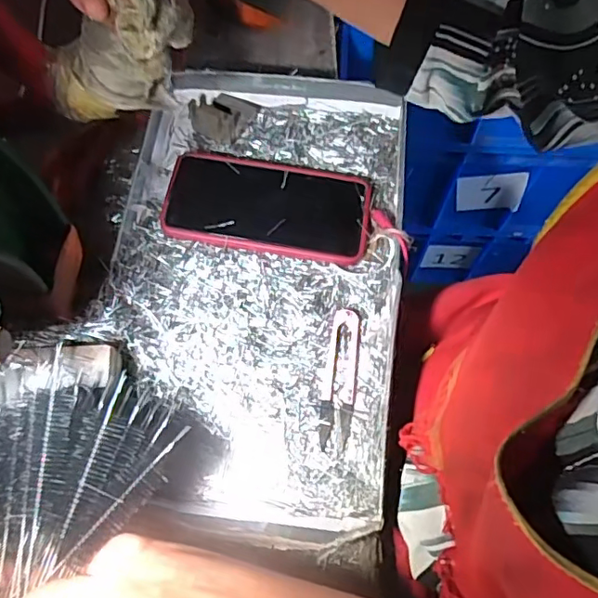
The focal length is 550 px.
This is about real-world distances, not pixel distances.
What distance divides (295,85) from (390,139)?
0.094 m

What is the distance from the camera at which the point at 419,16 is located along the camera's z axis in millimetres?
295

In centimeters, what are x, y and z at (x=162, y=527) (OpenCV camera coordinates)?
(-8.4, 14.2, 34.1)

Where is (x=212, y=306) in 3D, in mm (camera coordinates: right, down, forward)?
(-65, 6, 410)

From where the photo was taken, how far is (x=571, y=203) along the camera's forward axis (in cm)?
29.0

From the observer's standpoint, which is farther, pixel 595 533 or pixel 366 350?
pixel 366 350

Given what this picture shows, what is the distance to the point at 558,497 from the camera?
0.218 m

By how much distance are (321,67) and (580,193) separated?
1.081ft

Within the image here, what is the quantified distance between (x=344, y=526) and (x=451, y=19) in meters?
0.313

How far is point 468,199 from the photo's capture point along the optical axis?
87.3 cm

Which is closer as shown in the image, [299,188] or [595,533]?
[595,533]

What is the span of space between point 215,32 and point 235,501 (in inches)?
17.00

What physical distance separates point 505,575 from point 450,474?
6.4 centimetres

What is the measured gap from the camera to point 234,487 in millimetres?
379

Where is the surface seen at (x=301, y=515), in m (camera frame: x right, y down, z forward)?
(0.002, 0.146, 0.370)

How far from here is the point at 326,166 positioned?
1.553 ft

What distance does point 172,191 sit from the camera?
434 millimetres

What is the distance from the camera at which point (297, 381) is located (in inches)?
15.86

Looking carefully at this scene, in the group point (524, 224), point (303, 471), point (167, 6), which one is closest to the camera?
point (167, 6)

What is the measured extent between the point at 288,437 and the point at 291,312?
0.307 ft

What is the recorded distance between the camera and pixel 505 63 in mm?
318

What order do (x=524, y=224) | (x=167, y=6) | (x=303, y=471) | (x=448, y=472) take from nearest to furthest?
(x=167, y=6), (x=448, y=472), (x=303, y=471), (x=524, y=224)
